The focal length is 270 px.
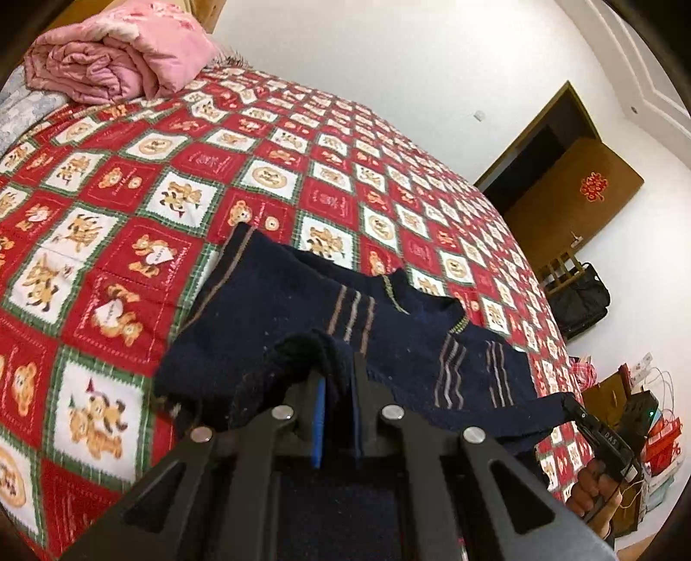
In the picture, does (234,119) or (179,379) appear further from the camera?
(234,119)

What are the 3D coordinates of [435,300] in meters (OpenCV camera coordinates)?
(0.130, 0.008, 0.341)

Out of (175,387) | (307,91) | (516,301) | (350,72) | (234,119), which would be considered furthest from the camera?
(350,72)

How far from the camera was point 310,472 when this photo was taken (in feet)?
0.205

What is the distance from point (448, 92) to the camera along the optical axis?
143.3 centimetres

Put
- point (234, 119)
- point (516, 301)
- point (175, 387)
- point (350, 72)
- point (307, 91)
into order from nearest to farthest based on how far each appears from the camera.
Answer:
point (175, 387), point (234, 119), point (516, 301), point (307, 91), point (350, 72)

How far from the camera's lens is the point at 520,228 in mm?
2177

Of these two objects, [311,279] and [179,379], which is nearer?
[179,379]

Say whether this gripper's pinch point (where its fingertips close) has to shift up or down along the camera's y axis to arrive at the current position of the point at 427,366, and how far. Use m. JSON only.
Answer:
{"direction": "down", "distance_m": 0.039}

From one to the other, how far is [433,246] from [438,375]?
288 millimetres

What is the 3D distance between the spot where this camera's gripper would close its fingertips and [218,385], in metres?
0.087

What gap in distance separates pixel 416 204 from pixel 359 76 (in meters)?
1.515

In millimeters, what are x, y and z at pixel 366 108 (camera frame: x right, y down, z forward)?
(142, -942, 1097)

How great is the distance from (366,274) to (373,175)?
0.321m

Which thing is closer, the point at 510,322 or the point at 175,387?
the point at 175,387

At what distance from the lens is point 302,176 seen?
398 mm

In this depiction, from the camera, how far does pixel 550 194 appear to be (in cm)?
188.9

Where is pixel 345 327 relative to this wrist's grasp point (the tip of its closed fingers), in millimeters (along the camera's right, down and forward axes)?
(6, -5, 101)

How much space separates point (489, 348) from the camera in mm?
334

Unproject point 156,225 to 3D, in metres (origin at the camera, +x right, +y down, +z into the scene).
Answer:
(-0.187, -0.070, 0.216)

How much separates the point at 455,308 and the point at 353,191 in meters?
0.267

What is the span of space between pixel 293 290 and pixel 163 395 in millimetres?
141

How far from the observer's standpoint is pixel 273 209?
0.316m

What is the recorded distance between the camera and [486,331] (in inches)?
14.67

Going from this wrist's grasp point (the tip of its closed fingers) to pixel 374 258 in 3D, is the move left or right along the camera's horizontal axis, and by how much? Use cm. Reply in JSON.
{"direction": "right", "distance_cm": 4.8}

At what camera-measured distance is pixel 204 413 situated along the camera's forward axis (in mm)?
143

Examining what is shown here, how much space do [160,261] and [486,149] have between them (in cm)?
251.3
